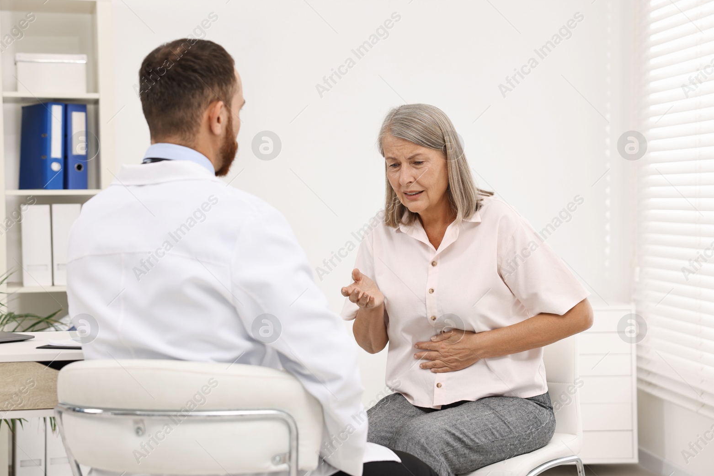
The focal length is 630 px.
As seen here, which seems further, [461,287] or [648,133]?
[648,133]

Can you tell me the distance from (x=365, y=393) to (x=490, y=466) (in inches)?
63.7

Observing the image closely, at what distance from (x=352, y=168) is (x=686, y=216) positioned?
1602 mm

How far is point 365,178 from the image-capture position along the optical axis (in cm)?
327

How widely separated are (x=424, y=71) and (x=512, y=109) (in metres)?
0.51

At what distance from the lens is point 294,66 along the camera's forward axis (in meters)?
3.18

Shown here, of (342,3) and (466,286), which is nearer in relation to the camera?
(466,286)

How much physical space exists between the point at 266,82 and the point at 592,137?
69.3 inches

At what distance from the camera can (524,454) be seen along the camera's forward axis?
5.54 ft

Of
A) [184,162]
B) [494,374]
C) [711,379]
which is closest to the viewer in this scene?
[184,162]

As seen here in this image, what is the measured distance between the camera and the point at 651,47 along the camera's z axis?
3187 millimetres

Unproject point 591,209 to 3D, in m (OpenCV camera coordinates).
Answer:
(1.27, -0.15, 3.44)

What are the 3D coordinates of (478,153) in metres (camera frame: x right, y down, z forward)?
(0.64, -0.45, 3.35)

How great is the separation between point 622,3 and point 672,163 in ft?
3.15

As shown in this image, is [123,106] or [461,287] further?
[123,106]

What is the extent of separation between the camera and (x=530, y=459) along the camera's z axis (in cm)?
166

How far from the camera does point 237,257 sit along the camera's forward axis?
1086 mm

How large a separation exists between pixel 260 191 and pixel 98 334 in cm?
206

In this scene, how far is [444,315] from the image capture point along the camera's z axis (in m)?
1.83

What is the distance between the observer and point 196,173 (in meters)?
1.18

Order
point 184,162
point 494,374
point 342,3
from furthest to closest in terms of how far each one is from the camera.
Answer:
1. point 342,3
2. point 494,374
3. point 184,162

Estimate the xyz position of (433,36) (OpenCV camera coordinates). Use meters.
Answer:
(0.40, -1.05, 3.30)

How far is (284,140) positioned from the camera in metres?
3.19
